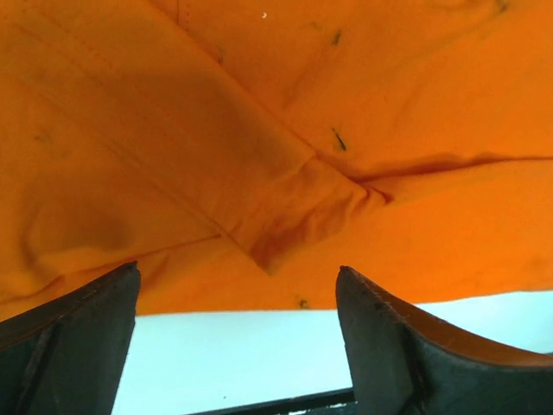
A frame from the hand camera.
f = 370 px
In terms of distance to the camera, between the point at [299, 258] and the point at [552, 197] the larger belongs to the point at [552, 197].
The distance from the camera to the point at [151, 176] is 0.154 m.
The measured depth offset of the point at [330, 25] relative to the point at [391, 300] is 0.034 m.
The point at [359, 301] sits 0.118 m from the camera.
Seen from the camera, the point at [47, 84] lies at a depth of 0.120 m.
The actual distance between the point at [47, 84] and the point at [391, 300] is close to 0.130 m.
